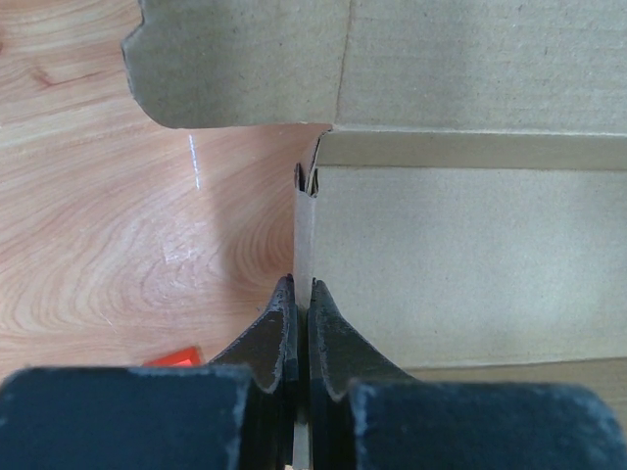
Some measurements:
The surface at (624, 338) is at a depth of 0.19 meters.
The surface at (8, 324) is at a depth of 0.17 meters.
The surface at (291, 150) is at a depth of 0.18 meters.
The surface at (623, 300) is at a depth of 0.19 meters.
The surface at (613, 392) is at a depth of 0.18 meters.
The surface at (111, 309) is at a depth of 0.18 meters.
